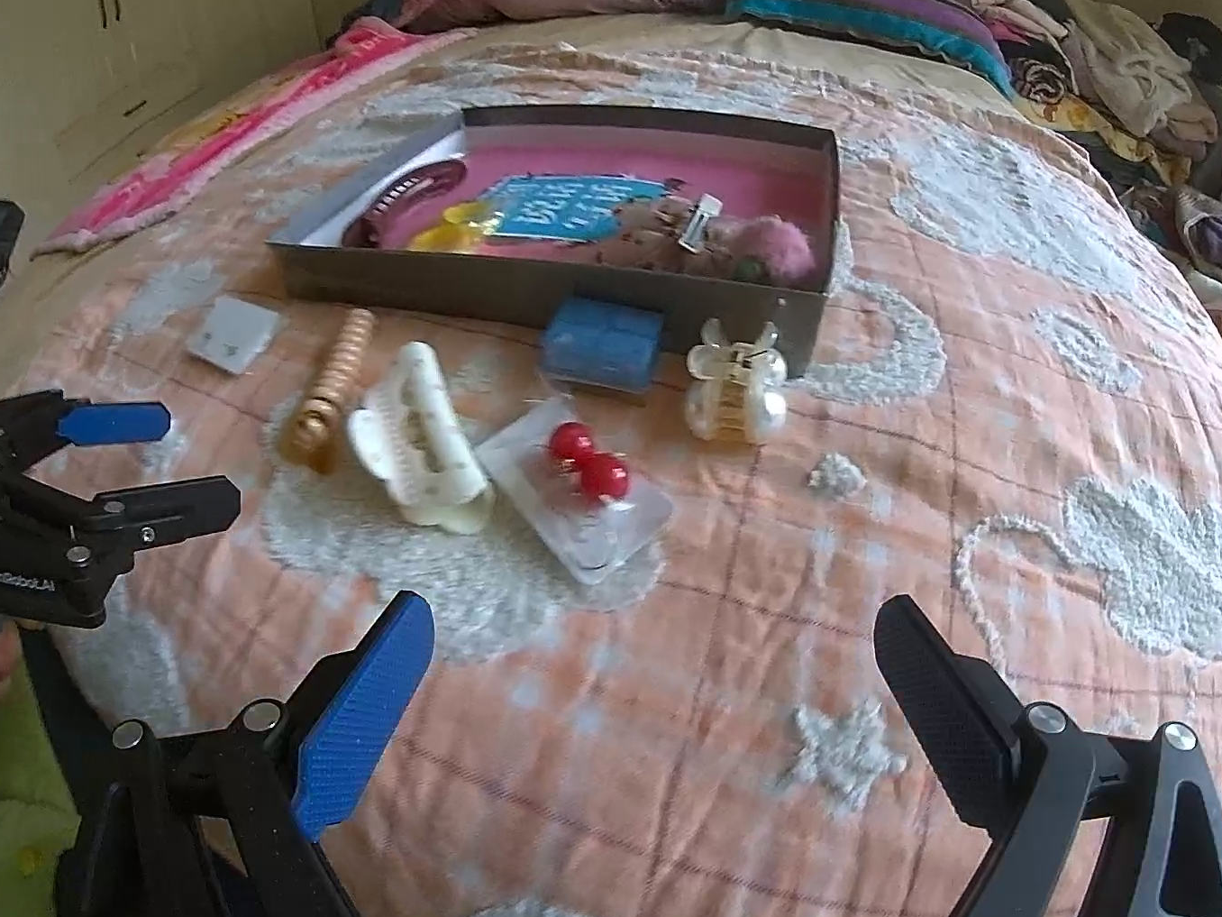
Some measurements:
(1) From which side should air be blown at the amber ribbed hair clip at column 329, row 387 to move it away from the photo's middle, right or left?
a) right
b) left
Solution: a
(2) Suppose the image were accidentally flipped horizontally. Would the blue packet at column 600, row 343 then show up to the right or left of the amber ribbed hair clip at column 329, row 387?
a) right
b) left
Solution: b
